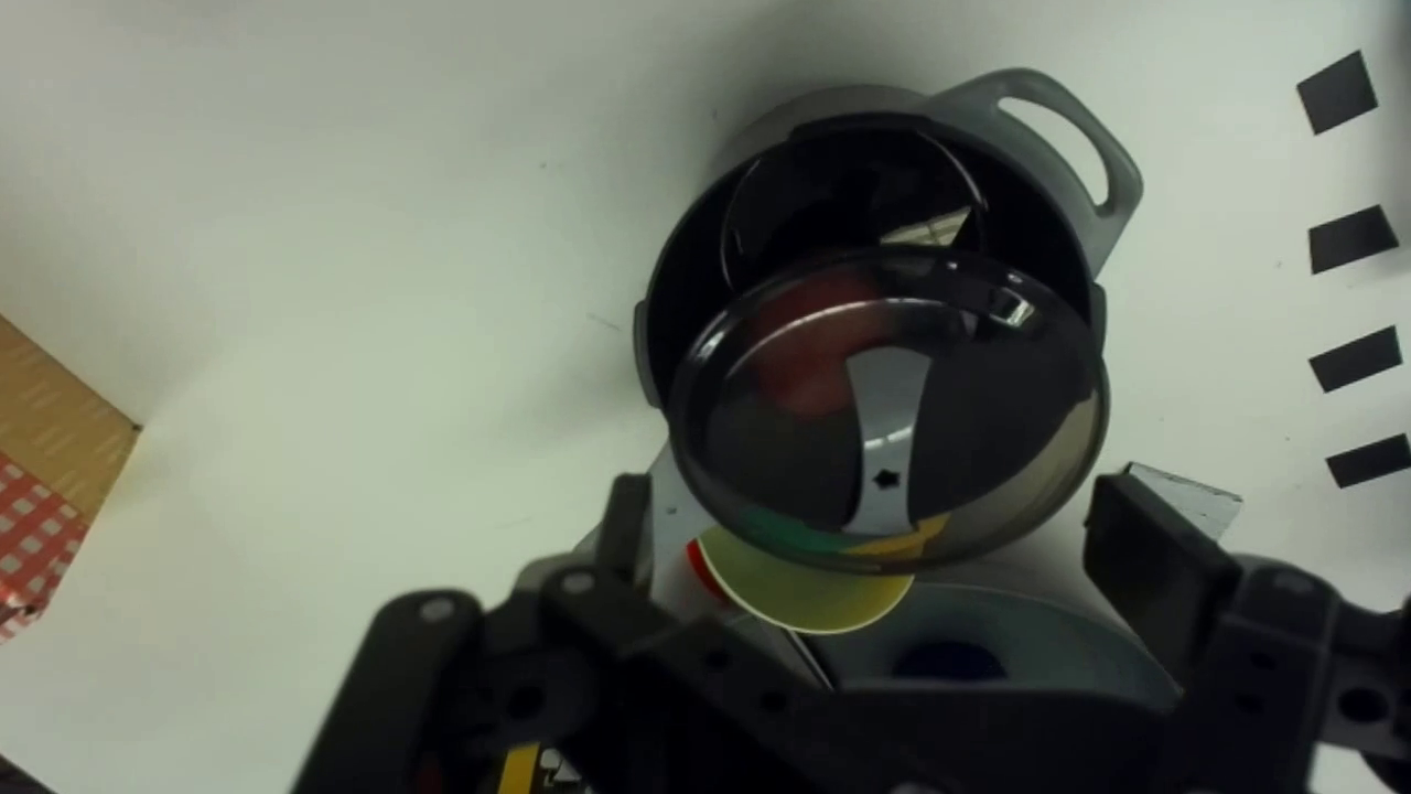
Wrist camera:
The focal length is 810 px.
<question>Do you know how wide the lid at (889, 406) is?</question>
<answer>108 mm</answer>
